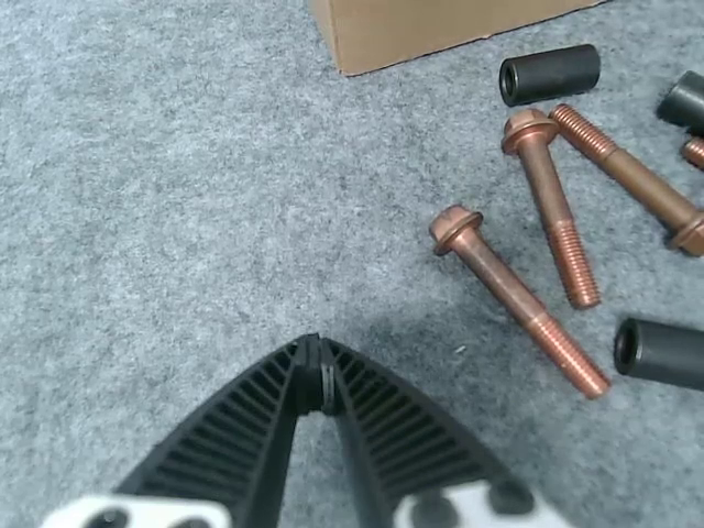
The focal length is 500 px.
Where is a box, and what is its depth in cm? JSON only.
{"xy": [370, 35], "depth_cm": 19.4}
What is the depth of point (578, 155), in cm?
19.3
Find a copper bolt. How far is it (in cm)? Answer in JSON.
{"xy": [675, 211], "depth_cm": 16.8}
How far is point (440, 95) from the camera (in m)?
0.21
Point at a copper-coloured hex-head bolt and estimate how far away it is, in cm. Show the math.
Pixel: (455, 226)
Edges: (439, 216), (591, 361)
Apparent span = √((591 − 439)² + (361 − 216)²) = 210 px
Real span ≈ 6.6 cm
Depth = focal length × real span ÷ apparent span = 500 × 6.6 ÷ 210 = 15.7 cm
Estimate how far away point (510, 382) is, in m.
0.16
